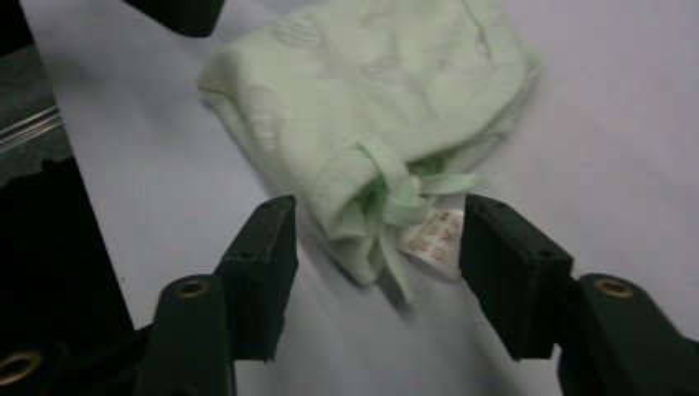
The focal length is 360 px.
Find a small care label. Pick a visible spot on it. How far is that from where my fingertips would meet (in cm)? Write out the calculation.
Where the fingertips would meet: at (377, 218), depth ≈ 11.2 cm
Small care label: at (434, 238), depth ≈ 11.7 cm
Forward = object depth - fingertip depth = 11.7 - 11.2 = 0.5 cm
Right of the fingertips ≈ 1.9 cm
Down from the fingertips ≈ 0.7 cm
Total distance = √(forward² + right² + down²) = √(0.5² + 1.9² + 0.7²) = 2.1 cm
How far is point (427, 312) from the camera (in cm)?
10.6
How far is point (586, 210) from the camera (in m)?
0.119
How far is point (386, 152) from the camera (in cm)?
11.1
